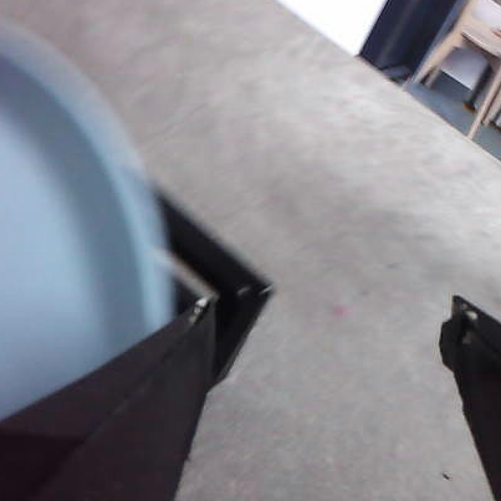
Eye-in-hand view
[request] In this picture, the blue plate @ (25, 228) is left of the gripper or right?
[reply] left
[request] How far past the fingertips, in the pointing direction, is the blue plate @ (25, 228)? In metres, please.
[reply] 0.09
